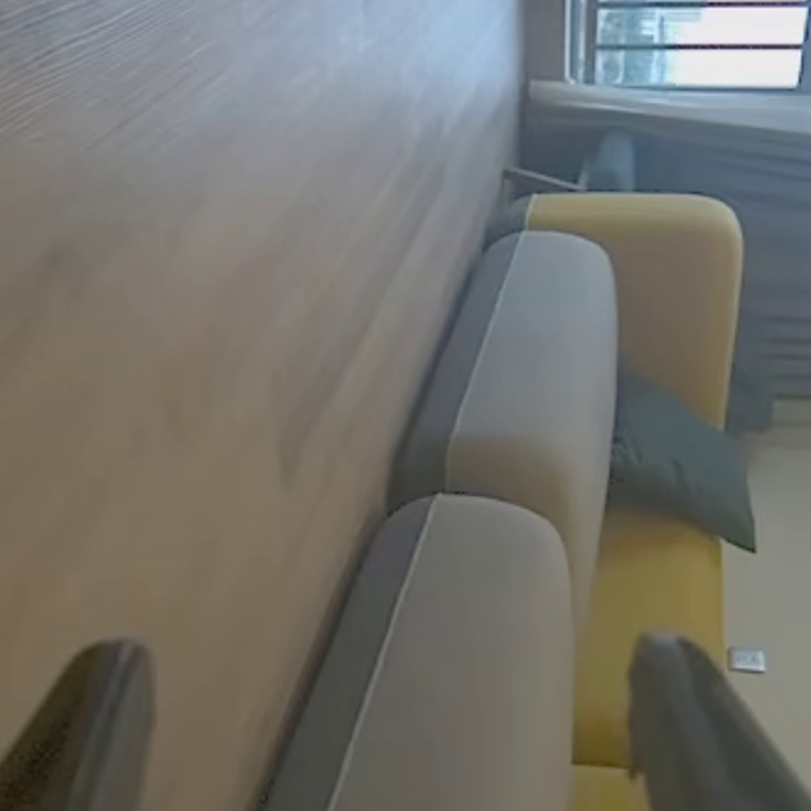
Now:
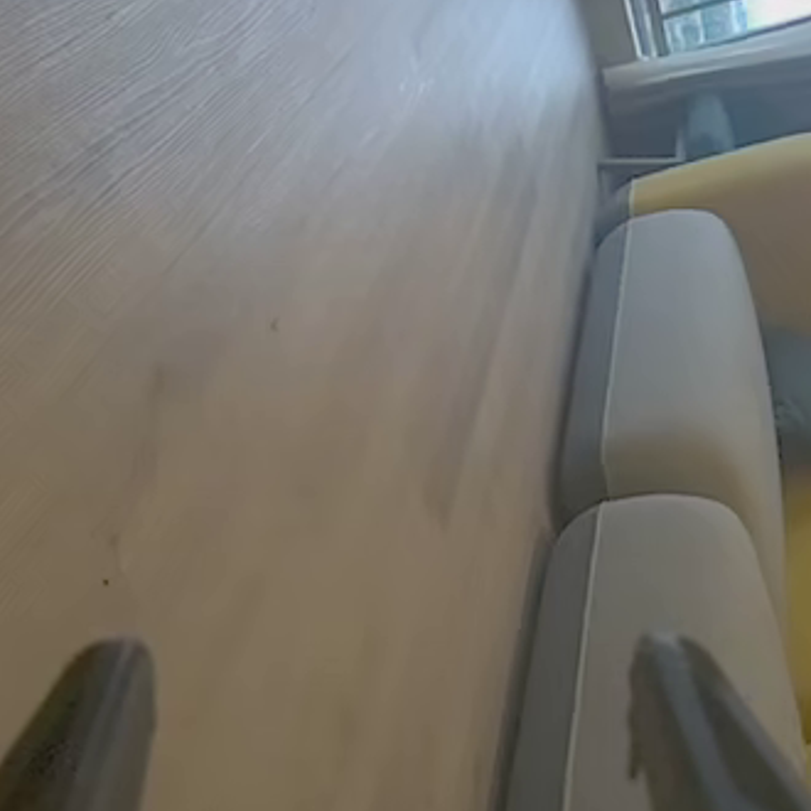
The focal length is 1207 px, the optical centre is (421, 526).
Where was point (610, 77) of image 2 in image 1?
[535, 89]
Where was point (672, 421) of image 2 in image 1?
[523, 433]
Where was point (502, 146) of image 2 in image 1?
[423, 124]
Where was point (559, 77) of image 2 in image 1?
[489, 75]
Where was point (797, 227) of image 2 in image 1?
[671, 280]
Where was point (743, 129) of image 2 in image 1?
[645, 174]
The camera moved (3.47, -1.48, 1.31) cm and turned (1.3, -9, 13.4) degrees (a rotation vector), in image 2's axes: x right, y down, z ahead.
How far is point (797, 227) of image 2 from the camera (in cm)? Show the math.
Match in image 1: (671, 280)
Lens distortion: small
Corrected for the turn = (671, 280) rotated by (-1.3, 9, -13.4) degrees = (809, 223)
Parallax in x = 809 - 797 = 12 px
Pixels from centre = 809 - 421 = 388 px
Depth = (focal length × move right - pixels from centre × move ahead) / parallax = (1207 × 3.47 - 388 × 1.31) / 12 = (4188.29 - 508.28) / 12 = 3680.01 / 12 = 306.7 cm
